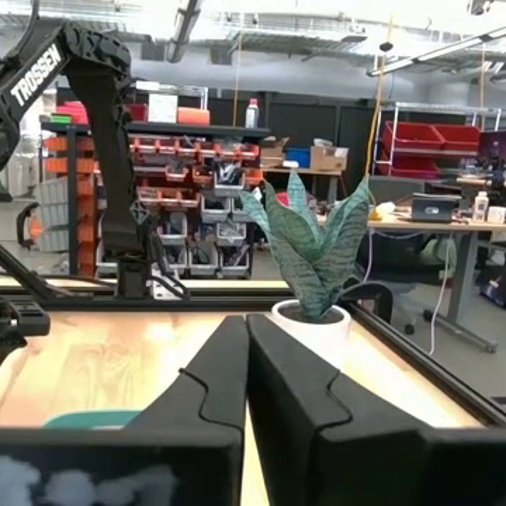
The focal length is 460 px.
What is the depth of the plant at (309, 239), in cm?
49.0
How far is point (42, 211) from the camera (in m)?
2.807
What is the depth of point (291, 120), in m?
4.735
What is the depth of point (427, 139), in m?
4.413
